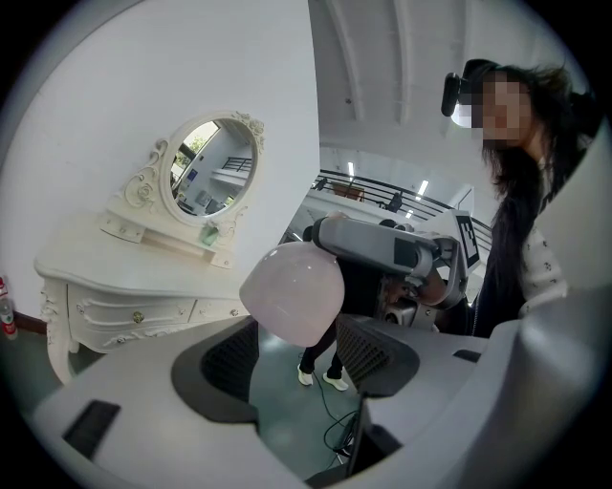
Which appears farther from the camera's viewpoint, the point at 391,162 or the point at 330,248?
the point at 391,162

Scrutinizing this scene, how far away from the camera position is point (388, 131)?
334.0cm

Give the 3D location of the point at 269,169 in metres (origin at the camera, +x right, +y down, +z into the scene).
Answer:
(-0.242, -0.517, 0.916)

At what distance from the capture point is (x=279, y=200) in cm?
116.1

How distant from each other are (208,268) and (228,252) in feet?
0.698

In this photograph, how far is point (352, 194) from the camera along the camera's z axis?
3.383 m

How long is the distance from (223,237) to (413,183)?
6.001 m

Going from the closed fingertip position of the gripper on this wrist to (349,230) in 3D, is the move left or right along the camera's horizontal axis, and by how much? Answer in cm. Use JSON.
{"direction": "right", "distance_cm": 2.2}

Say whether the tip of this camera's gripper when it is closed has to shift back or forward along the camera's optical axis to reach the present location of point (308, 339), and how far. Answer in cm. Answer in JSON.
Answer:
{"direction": "back", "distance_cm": 2.4}

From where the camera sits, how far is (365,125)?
3.520 metres

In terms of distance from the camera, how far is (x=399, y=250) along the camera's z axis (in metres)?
0.092

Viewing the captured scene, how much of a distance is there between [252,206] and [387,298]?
0.974 metres

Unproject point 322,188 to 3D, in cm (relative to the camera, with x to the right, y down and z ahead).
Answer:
(51.1, -154.4, 382.6)

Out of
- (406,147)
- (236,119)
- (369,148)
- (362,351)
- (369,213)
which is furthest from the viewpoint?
(369,148)

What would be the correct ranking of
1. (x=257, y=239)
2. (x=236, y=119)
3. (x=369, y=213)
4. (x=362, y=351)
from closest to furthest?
(x=362, y=351)
(x=236, y=119)
(x=257, y=239)
(x=369, y=213)

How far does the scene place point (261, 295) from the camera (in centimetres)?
8.8

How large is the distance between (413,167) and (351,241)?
5.772 metres

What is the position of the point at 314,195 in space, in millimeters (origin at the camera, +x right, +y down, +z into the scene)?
(252, -1257, 3577)

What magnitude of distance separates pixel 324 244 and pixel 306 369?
1.506 meters

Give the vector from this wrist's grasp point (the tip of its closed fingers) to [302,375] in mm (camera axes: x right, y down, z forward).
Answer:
(-23, 1185, 964)

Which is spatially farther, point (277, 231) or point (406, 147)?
point (406, 147)

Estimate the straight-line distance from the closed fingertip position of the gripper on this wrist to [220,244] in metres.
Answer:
0.891

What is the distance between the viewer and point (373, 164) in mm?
4487

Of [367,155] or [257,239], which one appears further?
[367,155]

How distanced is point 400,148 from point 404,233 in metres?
5.456

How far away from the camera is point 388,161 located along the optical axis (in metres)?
4.120

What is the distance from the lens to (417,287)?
4.30 inches
